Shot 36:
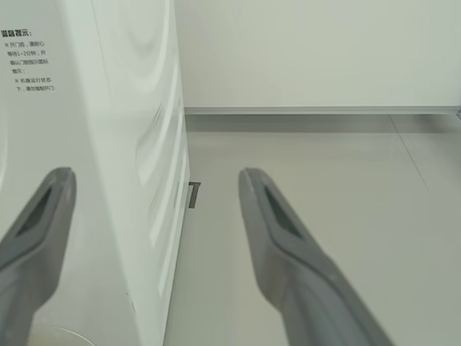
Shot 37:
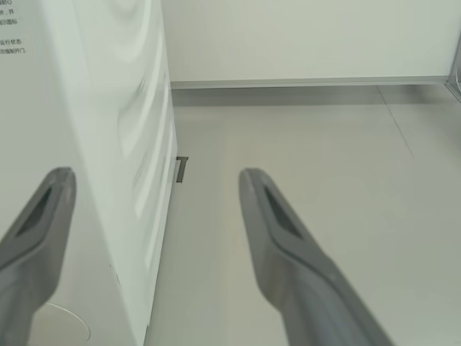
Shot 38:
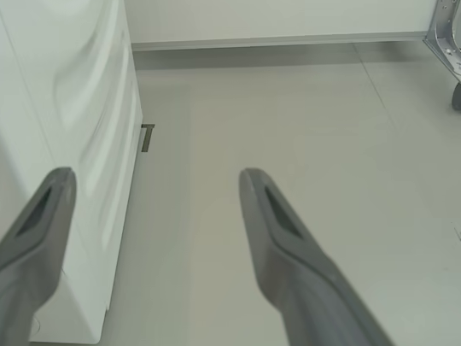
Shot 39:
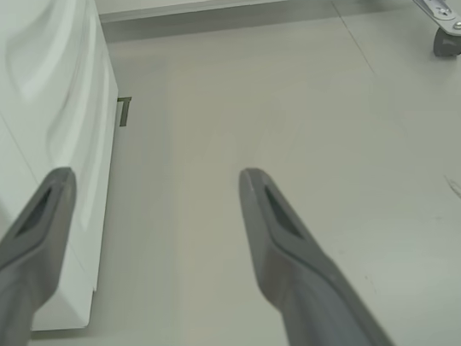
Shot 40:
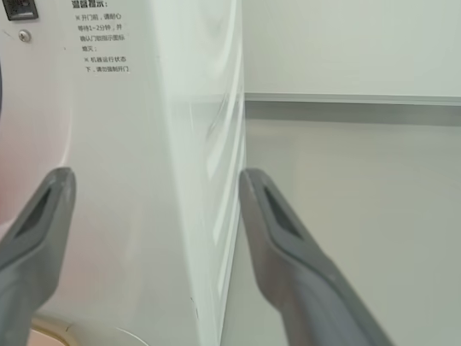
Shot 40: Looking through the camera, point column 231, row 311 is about six hundred seven millimetres away.
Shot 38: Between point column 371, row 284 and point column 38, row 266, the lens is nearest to point column 38, row 266.
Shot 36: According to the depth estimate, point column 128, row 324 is four hundred twenty-eight millimetres from the camera.
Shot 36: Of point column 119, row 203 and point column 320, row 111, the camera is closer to point column 119, row 203.
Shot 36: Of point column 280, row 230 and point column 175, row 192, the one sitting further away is point column 175, row 192.
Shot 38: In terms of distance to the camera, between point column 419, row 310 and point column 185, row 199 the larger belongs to point column 185, row 199.
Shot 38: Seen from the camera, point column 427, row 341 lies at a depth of five hundred three millimetres.
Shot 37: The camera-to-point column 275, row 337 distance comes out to five hundred fifty-nine millimetres.
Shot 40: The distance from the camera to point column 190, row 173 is three hundred twenty-six millimetres.
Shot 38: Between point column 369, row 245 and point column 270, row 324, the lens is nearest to point column 270, row 324.
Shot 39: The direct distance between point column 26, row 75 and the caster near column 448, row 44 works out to seven hundred ten millimetres.
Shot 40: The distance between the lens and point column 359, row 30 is eight hundred eighty-six millimetres.
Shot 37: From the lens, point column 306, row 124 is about nine hundred ninety millimetres away.
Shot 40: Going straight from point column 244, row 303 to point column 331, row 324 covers five hundred sixty-nine millimetres.
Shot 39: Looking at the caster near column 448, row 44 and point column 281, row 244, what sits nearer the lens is point column 281, row 244.
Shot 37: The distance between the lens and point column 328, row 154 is eight hundred ninety-four millimetres.
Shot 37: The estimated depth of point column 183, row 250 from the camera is six hundred eighty millimetres.
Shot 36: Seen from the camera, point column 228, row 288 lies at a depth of six hundred seventy millimetres.
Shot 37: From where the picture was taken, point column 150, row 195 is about five hundred seventy-two millimetres away.
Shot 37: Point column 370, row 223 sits seven hundred thirty-five millimetres from the camera.
